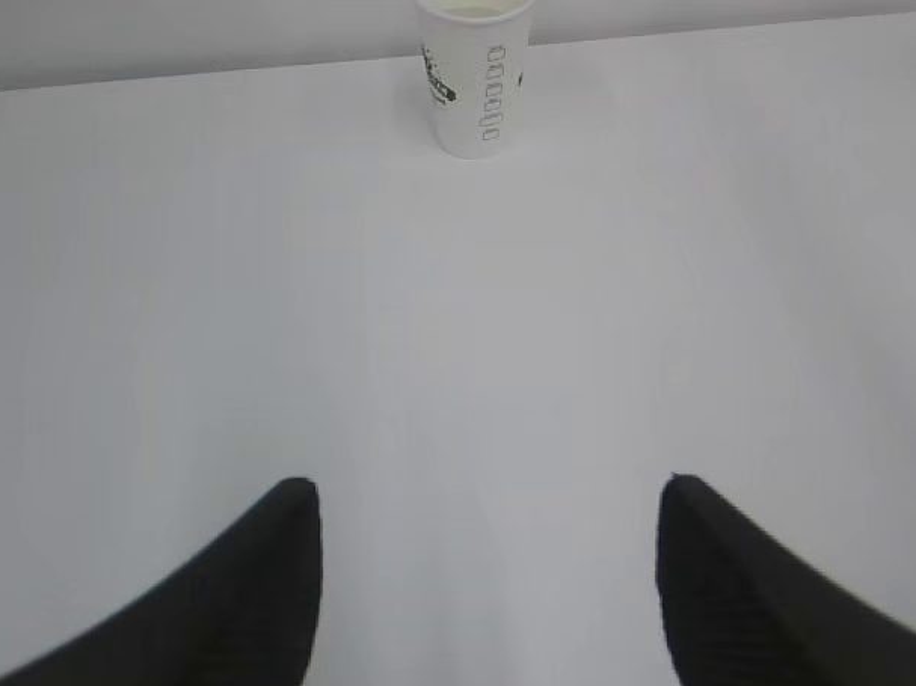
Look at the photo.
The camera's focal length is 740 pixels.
1. Work out how much the end effector should move sideways and vertically to point at the paper cup. (Unit: millimeters) Leave out the unit. Count left and down as positive.
(5, -57)
2. How much further along its pointing direction must the tool tip go to reach the level of the paper cup, in millimeters? Leave out the unit.
416
